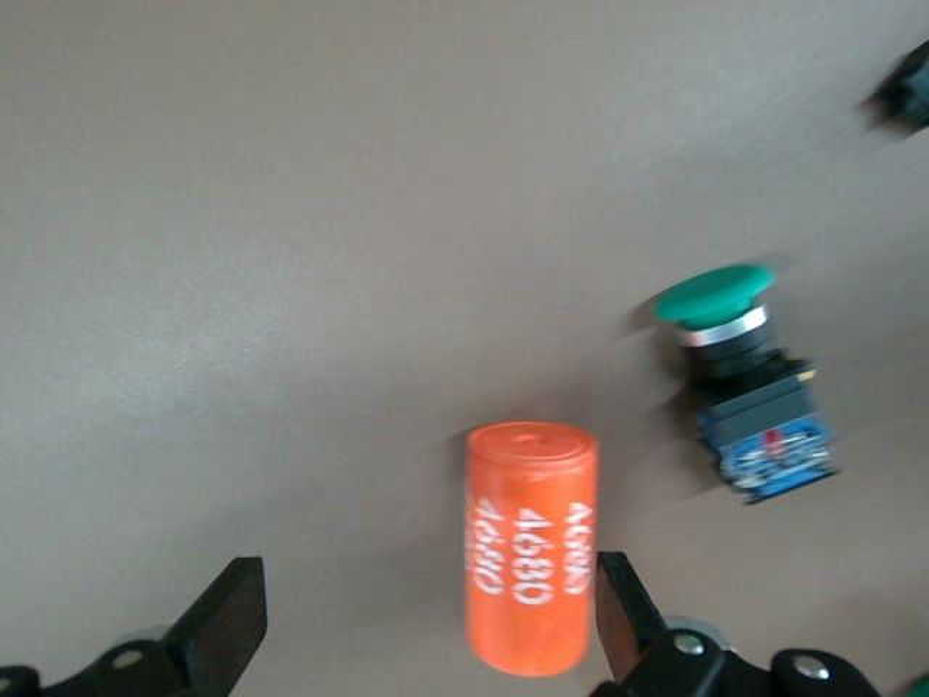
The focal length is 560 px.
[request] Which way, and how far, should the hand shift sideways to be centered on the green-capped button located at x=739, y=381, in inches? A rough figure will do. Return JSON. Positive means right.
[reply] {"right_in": 4}
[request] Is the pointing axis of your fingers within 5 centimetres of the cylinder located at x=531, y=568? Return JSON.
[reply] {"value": true}
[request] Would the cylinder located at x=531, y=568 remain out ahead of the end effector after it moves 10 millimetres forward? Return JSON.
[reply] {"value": true}
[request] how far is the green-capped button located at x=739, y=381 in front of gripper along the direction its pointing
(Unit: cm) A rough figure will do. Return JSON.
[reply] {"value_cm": 4}
